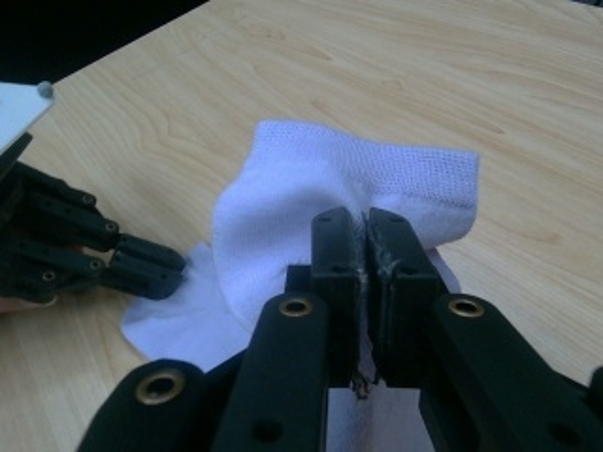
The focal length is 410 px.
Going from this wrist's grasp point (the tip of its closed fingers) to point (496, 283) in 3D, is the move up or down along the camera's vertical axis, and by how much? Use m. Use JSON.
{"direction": "down", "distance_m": 0.025}

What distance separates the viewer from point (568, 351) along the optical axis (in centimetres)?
19.3

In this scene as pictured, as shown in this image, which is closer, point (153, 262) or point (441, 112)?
point (153, 262)

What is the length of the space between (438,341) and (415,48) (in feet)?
1.204

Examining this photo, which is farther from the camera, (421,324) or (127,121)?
(127,121)

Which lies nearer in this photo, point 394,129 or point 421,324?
point 421,324

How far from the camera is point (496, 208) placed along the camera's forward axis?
0.250 m

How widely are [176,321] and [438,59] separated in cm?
30.3

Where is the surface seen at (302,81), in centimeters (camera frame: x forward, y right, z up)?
(37.2, 0.1, 13.1)

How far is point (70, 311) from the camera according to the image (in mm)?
264

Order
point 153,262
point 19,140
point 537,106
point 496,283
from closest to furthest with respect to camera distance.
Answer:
point 19,140
point 496,283
point 153,262
point 537,106

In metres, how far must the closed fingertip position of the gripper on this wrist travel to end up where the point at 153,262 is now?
0.164

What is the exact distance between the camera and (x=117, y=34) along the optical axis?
597 millimetres

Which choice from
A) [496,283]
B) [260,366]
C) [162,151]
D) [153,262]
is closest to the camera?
[260,366]

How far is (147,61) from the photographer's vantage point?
0.452 meters

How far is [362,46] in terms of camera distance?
39.1cm

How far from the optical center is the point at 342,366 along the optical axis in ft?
0.255

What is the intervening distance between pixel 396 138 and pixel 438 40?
139mm

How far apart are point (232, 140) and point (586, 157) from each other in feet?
0.844

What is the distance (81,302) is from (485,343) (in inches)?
10.57

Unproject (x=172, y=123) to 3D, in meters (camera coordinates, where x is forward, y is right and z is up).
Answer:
(0.370, -0.115, 0.092)

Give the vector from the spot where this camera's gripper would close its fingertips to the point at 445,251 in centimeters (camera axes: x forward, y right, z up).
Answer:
(12.5, 7.2, -0.8)

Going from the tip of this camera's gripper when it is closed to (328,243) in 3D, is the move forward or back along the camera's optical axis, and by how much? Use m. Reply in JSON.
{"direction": "back", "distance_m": 0.028}

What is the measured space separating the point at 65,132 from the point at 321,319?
1.352 feet

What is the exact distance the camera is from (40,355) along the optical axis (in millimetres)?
249

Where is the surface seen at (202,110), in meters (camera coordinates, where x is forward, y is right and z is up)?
(0.374, -0.089, 0.105)

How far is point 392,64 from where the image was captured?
36.3 centimetres
